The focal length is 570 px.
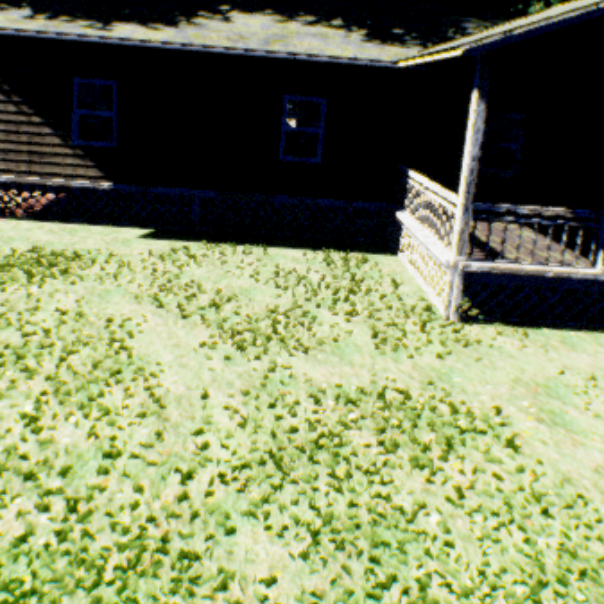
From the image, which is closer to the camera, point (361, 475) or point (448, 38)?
point (361, 475)

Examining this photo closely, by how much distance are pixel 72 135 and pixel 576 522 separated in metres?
12.5

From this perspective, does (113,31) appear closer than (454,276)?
No

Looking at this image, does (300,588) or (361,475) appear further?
(361,475)

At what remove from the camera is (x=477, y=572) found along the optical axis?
497 centimetres

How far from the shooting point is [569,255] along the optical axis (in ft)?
36.2

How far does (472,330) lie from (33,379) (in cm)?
662

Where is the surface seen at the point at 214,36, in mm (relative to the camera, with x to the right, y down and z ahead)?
(-1981, -5970, 11997)

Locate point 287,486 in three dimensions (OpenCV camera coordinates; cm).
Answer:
(-14, 166, 577)

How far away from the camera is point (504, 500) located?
5.76 m

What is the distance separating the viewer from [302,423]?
22.2 feet

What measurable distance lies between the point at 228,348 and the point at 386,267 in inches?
215

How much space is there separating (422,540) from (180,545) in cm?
201

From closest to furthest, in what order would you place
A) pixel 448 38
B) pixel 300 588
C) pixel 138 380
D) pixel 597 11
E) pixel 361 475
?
pixel 300 588 < pixel 361 475 < pixel 138 380 < pixel 597 11 < pixel 448 38

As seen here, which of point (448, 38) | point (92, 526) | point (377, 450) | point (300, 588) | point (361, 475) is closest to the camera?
point (300, 588)

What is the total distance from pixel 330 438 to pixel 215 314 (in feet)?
12.0

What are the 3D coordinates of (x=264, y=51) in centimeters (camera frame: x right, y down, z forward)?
(-82, -543, 1159)

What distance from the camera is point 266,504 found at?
552cm

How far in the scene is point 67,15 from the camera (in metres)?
12.3

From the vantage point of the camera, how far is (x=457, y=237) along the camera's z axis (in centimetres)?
948

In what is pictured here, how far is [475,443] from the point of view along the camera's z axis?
6.60 meters

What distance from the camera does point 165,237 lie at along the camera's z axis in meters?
13.6

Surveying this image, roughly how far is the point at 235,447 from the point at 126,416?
1.27 m
